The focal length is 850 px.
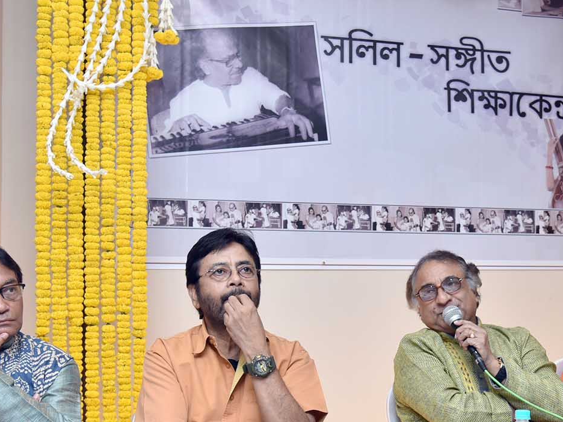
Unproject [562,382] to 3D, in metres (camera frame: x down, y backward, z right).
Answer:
(0.57, -2.71, 0.93)

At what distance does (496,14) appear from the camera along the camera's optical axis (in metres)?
4.19

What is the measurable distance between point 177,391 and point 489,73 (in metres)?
2.40

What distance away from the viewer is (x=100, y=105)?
350cm

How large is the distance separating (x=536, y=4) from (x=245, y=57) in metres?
1.52

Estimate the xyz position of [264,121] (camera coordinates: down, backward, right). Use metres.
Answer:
(-0.40, -3.91, -0.07)

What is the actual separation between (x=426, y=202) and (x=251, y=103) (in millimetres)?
939

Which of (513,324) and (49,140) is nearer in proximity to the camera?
(49,140)

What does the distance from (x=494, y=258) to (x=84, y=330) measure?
192cm

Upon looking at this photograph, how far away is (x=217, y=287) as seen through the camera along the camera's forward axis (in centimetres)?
268

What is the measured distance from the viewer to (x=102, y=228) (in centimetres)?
345

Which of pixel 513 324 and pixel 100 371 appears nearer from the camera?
pixel 100 371

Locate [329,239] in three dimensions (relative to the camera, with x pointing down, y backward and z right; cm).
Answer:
(13, -393, 22)

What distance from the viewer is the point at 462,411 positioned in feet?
7.98

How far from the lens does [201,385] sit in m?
2.64

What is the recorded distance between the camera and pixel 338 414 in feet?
13.1

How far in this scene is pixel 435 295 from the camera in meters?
2.78

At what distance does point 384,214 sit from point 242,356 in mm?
1536

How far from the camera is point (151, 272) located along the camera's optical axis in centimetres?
384

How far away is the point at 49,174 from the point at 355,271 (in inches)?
56.2

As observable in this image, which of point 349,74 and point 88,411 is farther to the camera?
point 349,74
